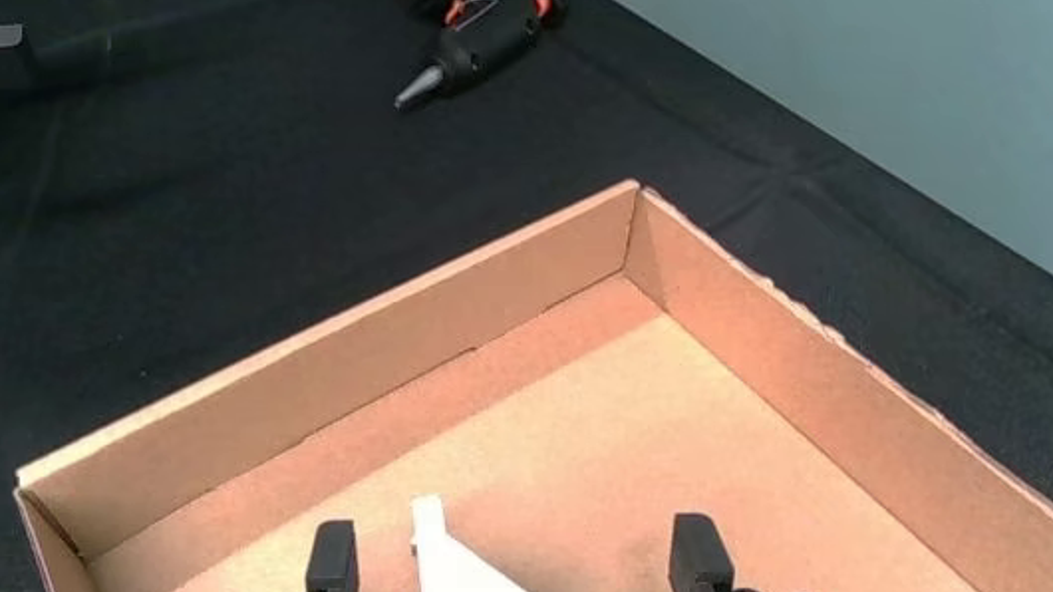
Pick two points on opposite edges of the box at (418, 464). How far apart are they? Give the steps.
Actual span ≈ 23.4 cm
Edges: (32, 464), (994, 464)
Apparent span = 994 − 32 = 962 px
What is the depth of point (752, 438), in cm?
23.8
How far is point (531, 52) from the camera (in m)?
0.390
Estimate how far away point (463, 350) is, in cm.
25.7
